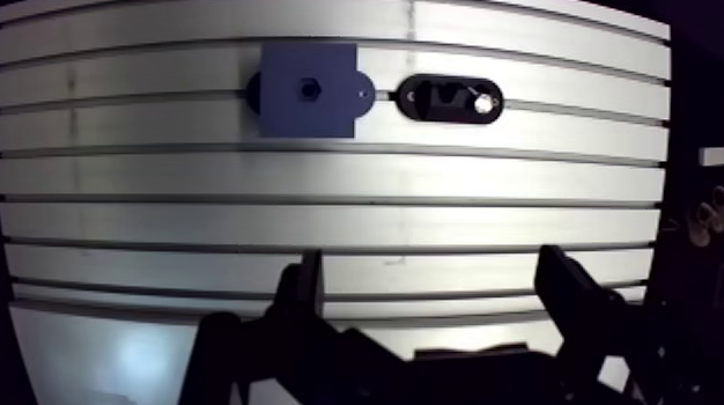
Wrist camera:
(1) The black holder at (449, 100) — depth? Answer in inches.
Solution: about 14.9 in
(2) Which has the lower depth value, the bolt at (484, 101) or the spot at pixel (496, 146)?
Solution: the bolt at (484, 101)
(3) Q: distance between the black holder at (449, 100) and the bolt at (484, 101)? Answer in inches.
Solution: about 1.2 in
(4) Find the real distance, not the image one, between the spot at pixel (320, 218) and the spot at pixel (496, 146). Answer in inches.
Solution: about 7.4 in
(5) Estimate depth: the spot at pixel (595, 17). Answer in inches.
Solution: about 16.0 in
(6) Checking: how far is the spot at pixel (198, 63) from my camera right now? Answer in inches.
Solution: about 15.2 in
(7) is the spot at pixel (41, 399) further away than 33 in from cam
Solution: no
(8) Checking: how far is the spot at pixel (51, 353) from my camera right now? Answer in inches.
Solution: about 16.3 in
